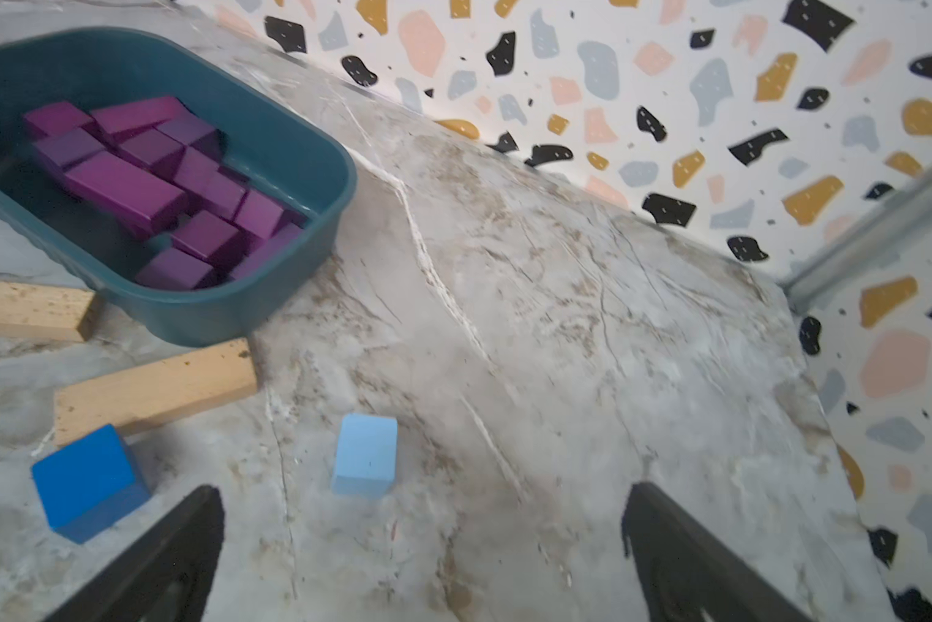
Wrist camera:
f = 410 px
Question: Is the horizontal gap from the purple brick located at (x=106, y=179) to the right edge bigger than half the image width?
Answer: Yes.

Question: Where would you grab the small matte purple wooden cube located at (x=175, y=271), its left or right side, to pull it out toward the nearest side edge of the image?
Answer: Left.

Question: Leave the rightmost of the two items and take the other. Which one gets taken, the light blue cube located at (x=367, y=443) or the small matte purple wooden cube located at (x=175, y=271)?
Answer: The small matte purple wooden cube.

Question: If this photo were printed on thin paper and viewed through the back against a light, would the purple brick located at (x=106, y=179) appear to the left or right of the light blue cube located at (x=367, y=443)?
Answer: Right.

